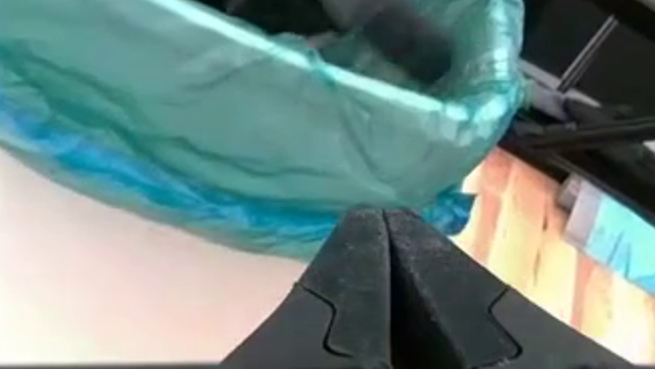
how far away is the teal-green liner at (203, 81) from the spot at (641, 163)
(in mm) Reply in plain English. Straight-line distance, the spot at (641, 163) to the teal-green liner at (203, 81): 725 mm.
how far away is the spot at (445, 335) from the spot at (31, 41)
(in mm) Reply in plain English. Straight-line distance, the spot at (31, 41) to the spot at (445, 335): 159 mm.
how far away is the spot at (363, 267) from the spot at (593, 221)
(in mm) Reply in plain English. Straight-line distance, the spot at (593, 221) to the spot at (363, 267): 662 mm.
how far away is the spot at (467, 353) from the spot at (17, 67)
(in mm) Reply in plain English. Straight-line distance, the spot at (17, 67) to the spot at (467, 353): 170 mm.
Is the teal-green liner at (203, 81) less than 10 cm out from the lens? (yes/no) No.
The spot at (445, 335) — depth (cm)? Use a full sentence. In camera coordinates, the spot at (445, 335) has a depth of 6.9 cm.
